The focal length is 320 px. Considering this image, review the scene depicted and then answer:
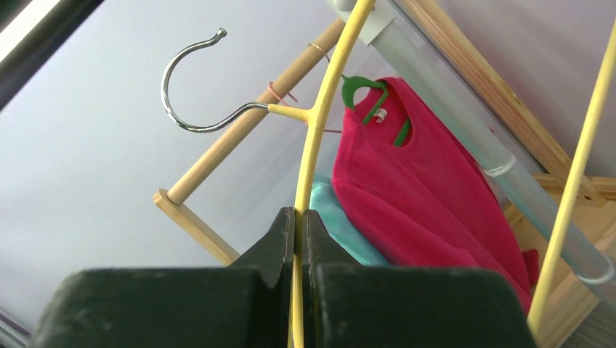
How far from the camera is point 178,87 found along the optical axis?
2.024 ft

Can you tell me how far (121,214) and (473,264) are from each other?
2.075 ft

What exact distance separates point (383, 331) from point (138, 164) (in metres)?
0.687

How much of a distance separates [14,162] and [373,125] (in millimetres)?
681

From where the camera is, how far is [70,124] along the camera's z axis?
60.4cm

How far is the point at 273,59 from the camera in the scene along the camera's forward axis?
2.066 ft

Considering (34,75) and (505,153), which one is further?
(34,75)

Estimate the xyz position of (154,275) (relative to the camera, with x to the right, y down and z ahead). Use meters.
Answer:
(-0.016, 0.011, 0.034)

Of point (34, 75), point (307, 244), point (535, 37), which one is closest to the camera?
point (307, 244)

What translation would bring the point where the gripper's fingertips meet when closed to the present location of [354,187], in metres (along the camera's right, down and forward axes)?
(0.063, -0.007, 0.229)

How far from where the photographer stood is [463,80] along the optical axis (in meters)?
0.610

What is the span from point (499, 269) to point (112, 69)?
0.760 metres

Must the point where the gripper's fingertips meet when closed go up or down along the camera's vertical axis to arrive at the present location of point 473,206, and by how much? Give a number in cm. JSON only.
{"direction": "down", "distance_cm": 3.1}

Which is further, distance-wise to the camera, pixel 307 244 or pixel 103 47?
pixel 103 47

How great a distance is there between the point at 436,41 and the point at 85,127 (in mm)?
677

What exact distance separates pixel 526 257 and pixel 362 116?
16.48 inches

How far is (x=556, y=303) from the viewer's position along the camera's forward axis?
45.5 centimetres

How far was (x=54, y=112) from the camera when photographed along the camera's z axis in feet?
1.962

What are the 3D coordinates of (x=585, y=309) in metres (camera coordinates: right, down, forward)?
(0.412, 0.194, 0.457)

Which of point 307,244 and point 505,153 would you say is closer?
point 307,244

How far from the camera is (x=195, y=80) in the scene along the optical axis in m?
0.619

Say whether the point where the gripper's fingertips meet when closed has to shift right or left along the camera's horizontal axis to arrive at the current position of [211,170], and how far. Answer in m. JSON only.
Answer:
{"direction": "left", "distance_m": 0.142}

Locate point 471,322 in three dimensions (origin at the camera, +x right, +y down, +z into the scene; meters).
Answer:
(0.016, 0.014, 0.030)

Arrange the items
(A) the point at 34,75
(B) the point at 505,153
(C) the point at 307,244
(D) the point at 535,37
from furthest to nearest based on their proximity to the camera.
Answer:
(A) the point at 34,75 > (D) the point at 535,37 > (B) the point at 505,153 > (C) the point at 307,244

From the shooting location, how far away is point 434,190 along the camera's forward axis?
486 millimetres

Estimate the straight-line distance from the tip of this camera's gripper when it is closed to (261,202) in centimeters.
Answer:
51.3

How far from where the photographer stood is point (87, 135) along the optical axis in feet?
2.002
